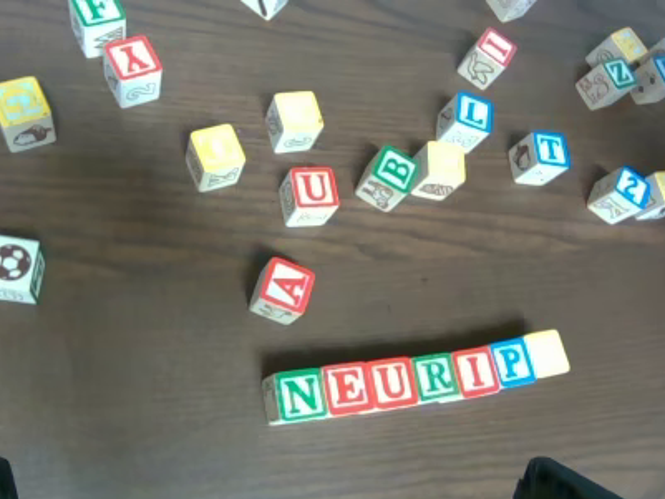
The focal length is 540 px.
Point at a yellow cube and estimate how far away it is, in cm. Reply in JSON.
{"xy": [544, 352], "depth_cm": 36.8}
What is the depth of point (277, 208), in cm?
38.4
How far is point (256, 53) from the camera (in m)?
0.419
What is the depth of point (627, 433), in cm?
40.2
